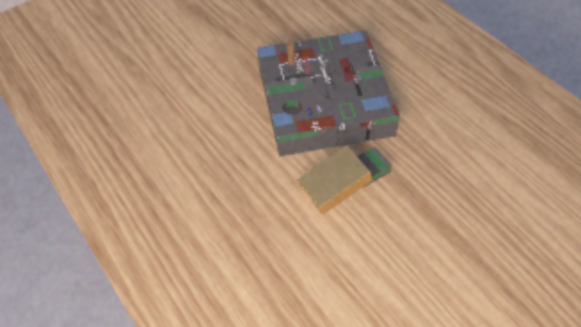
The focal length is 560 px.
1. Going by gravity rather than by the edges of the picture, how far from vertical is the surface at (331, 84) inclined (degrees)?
90
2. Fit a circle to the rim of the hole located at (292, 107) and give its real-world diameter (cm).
3.2
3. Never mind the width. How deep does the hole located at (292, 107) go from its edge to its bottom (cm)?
1.4
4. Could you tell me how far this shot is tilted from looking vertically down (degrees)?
36
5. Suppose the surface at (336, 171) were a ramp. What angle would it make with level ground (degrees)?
14
